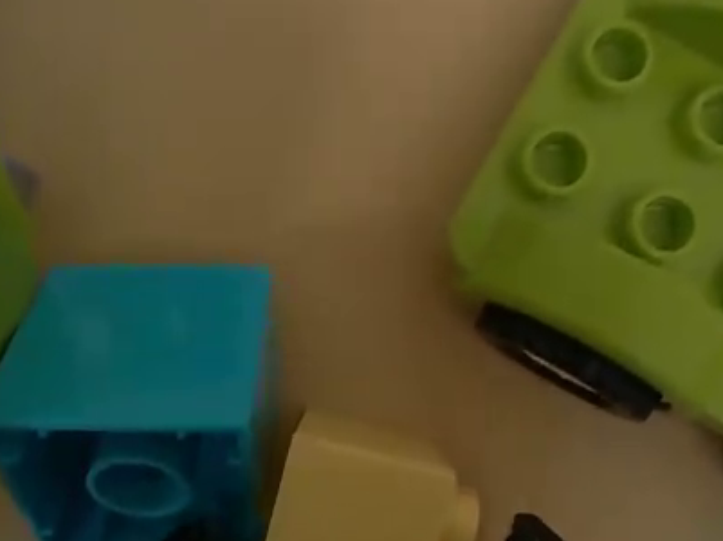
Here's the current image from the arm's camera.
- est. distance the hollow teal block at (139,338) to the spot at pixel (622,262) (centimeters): 6.1
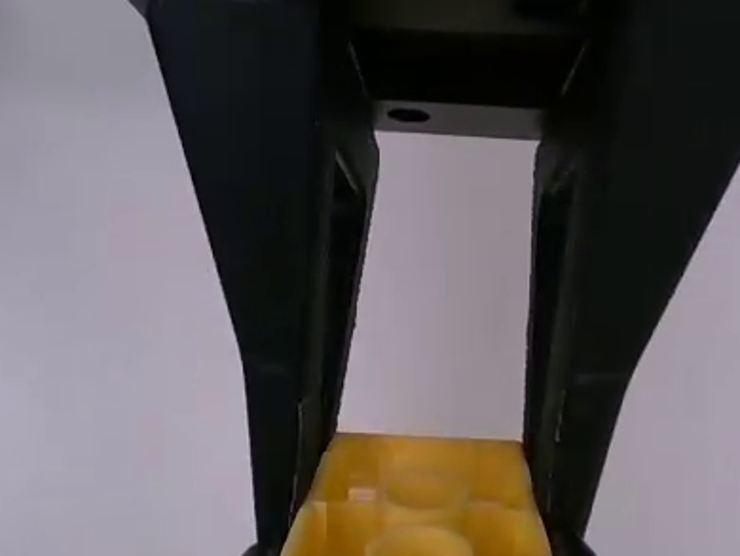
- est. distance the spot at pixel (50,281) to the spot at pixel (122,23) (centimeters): 13.9
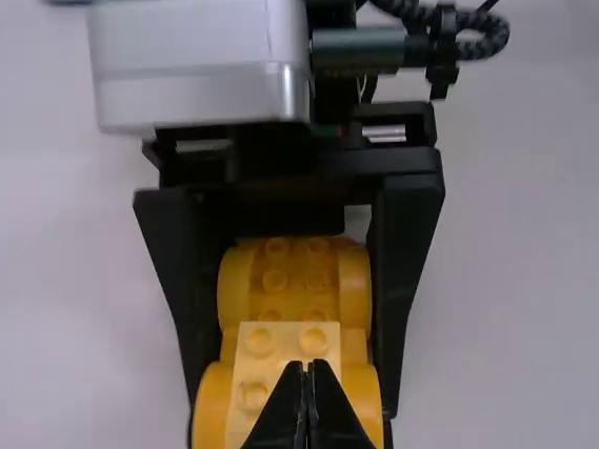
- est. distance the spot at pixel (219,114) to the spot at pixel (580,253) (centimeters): 18.9
